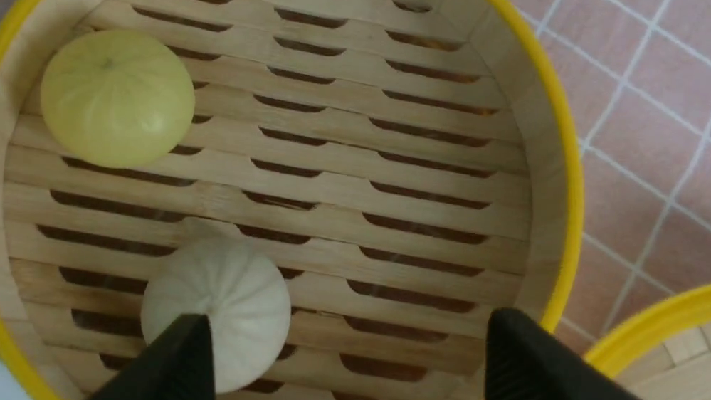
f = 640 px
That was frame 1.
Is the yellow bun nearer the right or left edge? Left
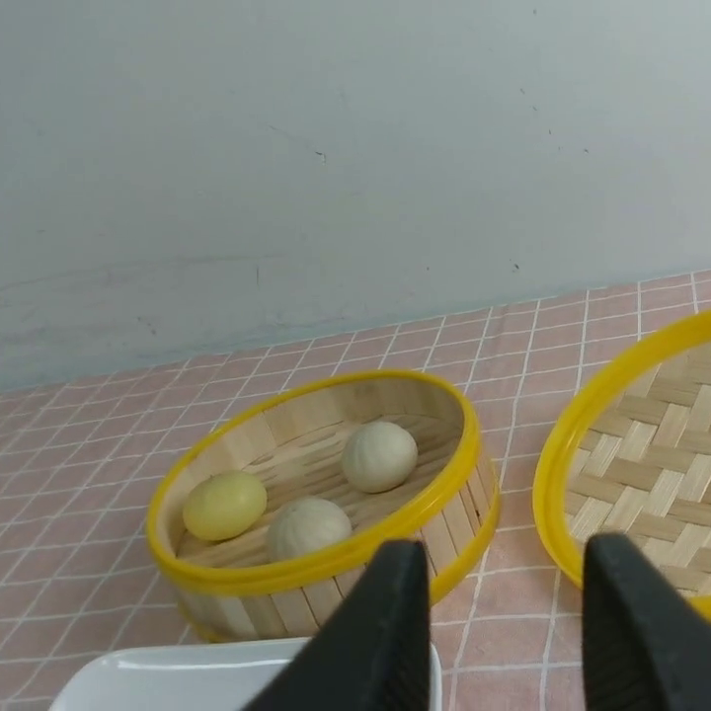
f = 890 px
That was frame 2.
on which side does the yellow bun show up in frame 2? Left
